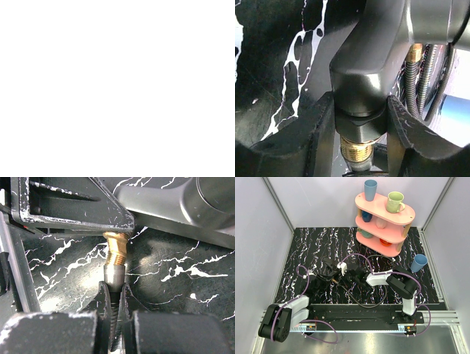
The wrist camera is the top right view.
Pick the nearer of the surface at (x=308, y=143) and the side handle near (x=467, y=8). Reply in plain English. Comparing how far the surface at (x=308, y=143) and the side handle near (x=467, y=8) are from the camera, the nearer is the surface at (x=308, y=143).
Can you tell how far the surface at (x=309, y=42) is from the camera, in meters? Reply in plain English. The surface at (x=309, y=42) has a depth from the camera of 0.156 meters.
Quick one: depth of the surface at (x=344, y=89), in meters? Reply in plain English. The distance from the camera to the surface at (x=344, y=89) is 0.123 meters.
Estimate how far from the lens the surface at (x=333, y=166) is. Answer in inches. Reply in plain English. The depth of the surface at (x=333, y=166) is 3.5 inches.
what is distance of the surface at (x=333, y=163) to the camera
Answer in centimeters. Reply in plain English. In camera coordinates, the surface at (x=333, y=163) has a depth of 9.1 centimeters.
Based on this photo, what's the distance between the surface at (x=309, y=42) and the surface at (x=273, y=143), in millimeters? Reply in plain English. Straight-line distance, the surface at (x=309, y=42) to the surface at (x=273, y=143): 90 millimeters.
